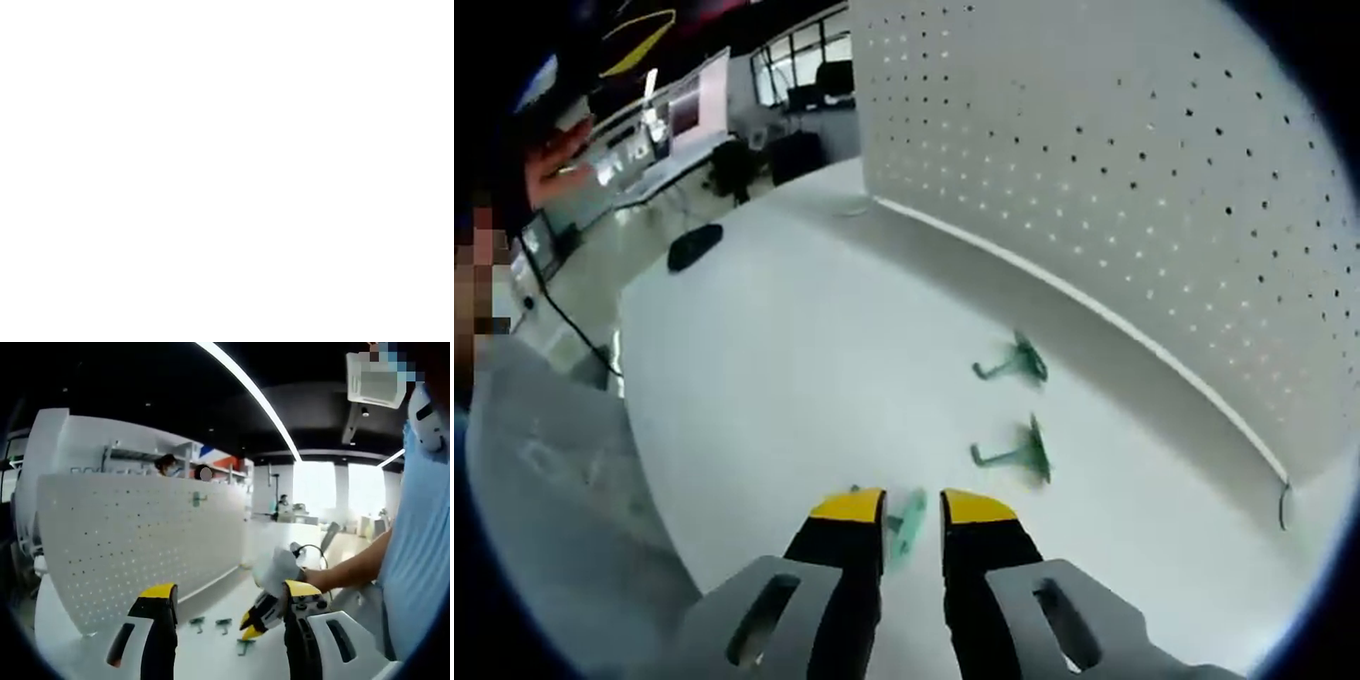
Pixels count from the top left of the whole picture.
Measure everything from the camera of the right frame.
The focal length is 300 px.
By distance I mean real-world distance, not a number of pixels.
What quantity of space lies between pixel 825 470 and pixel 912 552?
2.78 inches

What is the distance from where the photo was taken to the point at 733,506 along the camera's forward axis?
148 millimetres

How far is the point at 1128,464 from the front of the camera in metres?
0.157

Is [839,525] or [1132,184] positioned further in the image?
[1132,184]

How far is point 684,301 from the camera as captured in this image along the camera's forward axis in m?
0.270

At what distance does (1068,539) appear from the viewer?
13.4 centimetres

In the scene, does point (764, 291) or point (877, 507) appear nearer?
point (877, 507)

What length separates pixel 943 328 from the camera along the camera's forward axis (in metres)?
0.233

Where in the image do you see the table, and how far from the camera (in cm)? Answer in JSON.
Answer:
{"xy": [779, 369], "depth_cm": 21.3}

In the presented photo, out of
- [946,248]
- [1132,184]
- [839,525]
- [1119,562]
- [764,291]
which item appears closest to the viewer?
[839,525]

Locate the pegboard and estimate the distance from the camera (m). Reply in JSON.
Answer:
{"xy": [1135, 184], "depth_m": 0.149}

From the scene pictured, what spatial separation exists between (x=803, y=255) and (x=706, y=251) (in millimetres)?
175

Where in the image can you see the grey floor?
(554,439)

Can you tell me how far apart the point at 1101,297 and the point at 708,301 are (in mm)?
395

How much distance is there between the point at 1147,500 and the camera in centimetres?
13.8

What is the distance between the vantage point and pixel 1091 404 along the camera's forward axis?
188mm

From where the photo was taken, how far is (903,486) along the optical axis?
161 mm

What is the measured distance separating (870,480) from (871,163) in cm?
36.3

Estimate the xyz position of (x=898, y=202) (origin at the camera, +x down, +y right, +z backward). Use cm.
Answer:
(-18.9, -1.6, -34.9)

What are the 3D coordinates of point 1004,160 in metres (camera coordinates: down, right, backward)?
(-0.168, 0.082, -0.219)
